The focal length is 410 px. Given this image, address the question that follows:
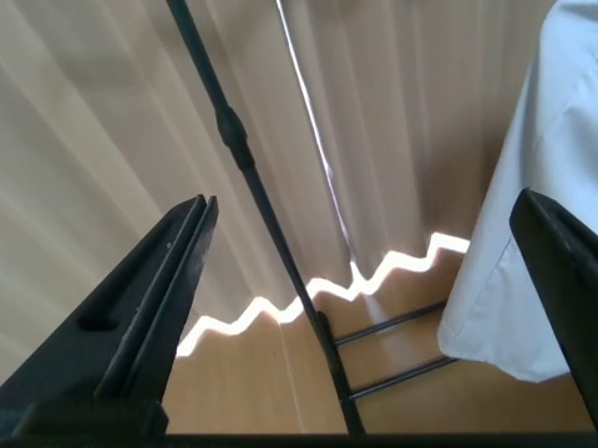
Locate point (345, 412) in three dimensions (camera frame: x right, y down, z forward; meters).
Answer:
(0.114, 0.455, 0.961)

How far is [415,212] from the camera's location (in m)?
1.013

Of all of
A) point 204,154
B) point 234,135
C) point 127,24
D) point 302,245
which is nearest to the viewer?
point 234,135

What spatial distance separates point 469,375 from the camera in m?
0.967

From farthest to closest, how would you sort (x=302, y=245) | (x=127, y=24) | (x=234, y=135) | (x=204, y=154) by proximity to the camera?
(x=302, y=245), (x=204, y=154), (x=127, y=24), (x=234, y=135)

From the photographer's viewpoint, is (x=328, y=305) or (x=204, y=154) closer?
(x=204, y=154)

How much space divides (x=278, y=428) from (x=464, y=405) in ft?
1.519

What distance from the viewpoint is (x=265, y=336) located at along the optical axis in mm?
1191

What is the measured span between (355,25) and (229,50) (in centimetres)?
21.2

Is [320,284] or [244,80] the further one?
[320,284]

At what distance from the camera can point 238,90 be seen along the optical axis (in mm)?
710

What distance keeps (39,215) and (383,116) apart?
0.685 m

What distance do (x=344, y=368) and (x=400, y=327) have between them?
0.188 m

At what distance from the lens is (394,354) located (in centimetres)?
104.7

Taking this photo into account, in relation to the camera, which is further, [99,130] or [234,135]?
[99,130]

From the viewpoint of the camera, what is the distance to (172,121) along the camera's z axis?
2.288 ft

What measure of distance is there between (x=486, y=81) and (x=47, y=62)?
0.768 meters

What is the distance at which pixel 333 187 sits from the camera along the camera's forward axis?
887mm

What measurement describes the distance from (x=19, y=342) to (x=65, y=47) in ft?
2.557

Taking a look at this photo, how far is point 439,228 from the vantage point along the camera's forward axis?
1084 mm

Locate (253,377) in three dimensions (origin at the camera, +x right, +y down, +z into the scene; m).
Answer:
(-0.122, 0.424, 1.121)

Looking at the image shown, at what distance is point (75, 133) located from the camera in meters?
0.693

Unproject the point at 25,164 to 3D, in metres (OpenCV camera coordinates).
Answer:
(-0.465, -0.101, 0.726)
